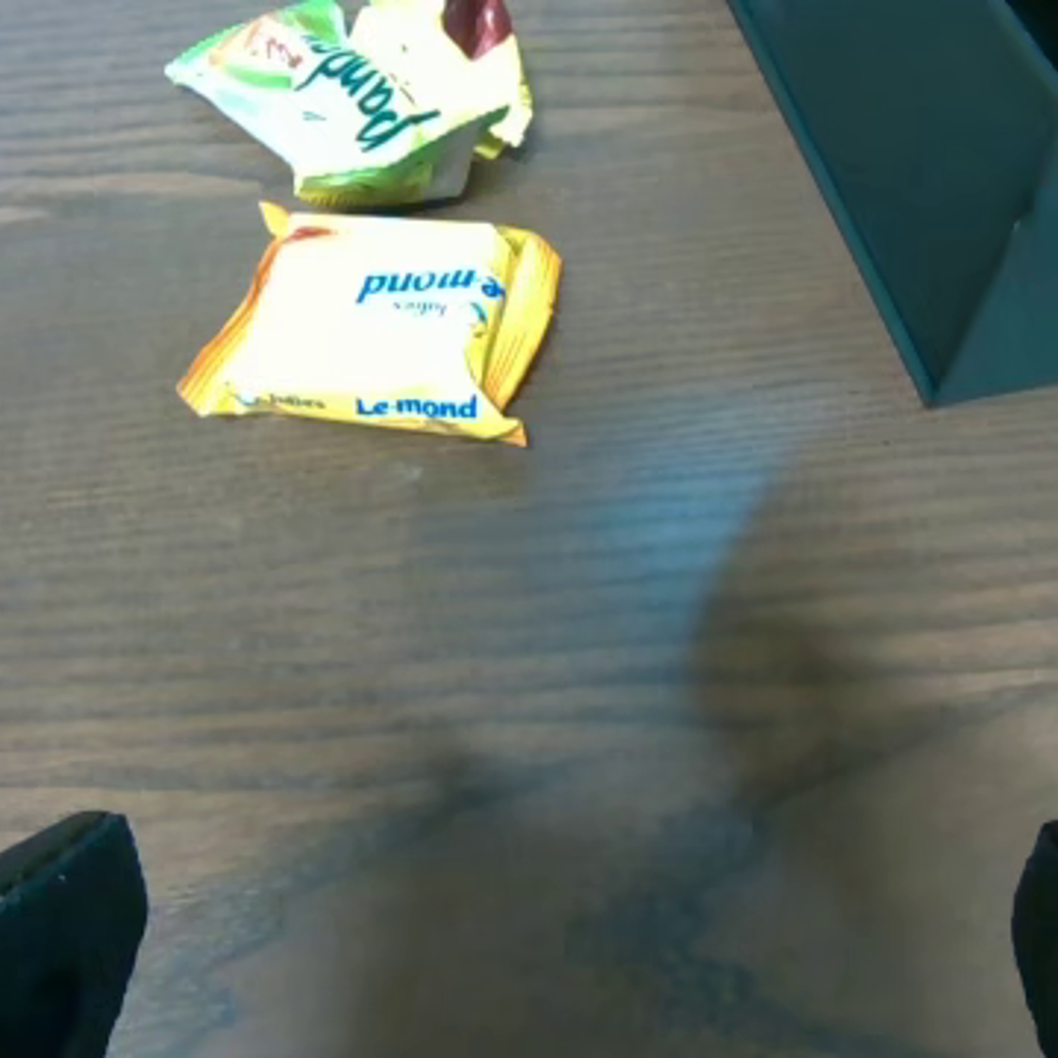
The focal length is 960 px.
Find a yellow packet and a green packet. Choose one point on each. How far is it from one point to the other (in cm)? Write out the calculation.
Yellow packet: at (383, 327), depth ≈ 21.7 cm
Green packet: at (371, 121), depth ≈ 23.7 cm
Difference across the image ≈ 5.6 cm
Depth difference = 23.7 − 21.7 = 2.0 cm
Distance = √(difference across the image² + depth difference²) = √(5.6² + 2.0²) = 5.9 cm
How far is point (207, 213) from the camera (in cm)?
27.4
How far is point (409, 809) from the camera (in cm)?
18.5
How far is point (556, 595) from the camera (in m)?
0.208
